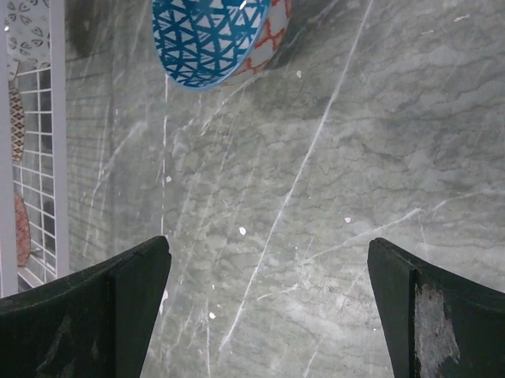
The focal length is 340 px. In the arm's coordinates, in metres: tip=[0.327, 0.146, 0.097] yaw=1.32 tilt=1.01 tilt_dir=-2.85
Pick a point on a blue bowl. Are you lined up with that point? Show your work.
Blue bowl: at (204, 38)
Spot straight below the gripper: (361, 222)
Error right in the image ≈ -0.121 m
Error up in the image ≈ 0.138 m
Image right, in the arm's axes = (cos(yaw), sin(yaw)) = (cos(1.32), sin(1.32)) = (0.248, 0.969)
Image up, in the arm's axes = (-sin(yaw), cos(yaw)) = (-0.969, 0.248)
Move = error right · image right + error up · image up = -0.121 · (0.248, 0.969) + 0.138 · (-0.969, 0.248) = (-0.164, -0.083) m
New position = tip + move = (0.327, 0.146) + (-0.164, -0.083) = (0.163, 0.063) m
Length of the move = √((-0.164)² + (-0.083)²) = 0.184 m
Lined up (within 0.02 m)? 0.184 ≥ 0.02, so no
